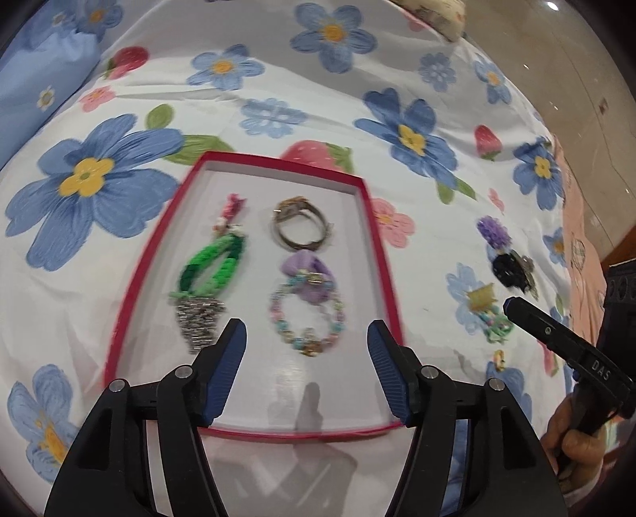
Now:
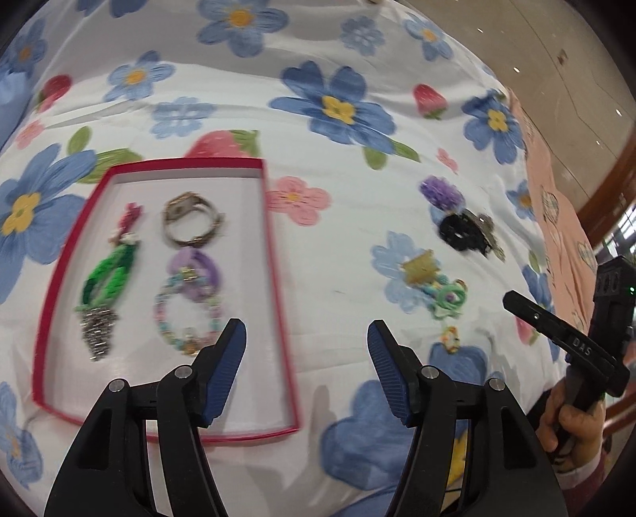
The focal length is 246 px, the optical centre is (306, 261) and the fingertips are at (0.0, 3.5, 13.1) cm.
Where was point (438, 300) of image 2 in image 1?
[493, 327]
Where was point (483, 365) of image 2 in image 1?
[521, 386]
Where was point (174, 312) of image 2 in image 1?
[291, 311]
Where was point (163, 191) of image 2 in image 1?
[263, 189]
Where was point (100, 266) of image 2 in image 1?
[204, 252]
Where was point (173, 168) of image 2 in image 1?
[274, 168]
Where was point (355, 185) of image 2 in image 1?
[432, 216]
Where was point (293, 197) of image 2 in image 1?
[386, 219]
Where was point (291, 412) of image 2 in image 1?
[387, 412]
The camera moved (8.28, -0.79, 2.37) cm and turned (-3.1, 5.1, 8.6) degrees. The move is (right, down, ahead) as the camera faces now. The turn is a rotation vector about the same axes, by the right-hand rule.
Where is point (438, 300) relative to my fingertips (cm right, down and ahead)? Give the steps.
Match in image 1: (493, 327)
Lens distortion: too large to triangulate
Depth ≈ 24.5 cm
Right of the camera ≈ 14.8 cm
Down from the camera ≈ 4.4 cm
Offset = (right, down, depth) − fingertips = (14.8, 4.4, 24.5) − (0.0, 3.5, 13.1) = (14.8, 0.9, 11.4) cm
Between the fingers? no
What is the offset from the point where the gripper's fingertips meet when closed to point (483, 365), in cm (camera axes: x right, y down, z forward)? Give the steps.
Match in image 1: (521, 386)
Lens distortion: too large to triangulate
Depth ≈ 19.5 cm
Right of the camera ≈ 18.9 cm
Down from the camera ≈ 11.1 cm
Offset = (right, down, depth) − fingertips = (18.9, 11.1, 19.5) − (0.0, 3.5, 13.1) = (18.9, 7.6, 6.4) cm
Between the fingers? no
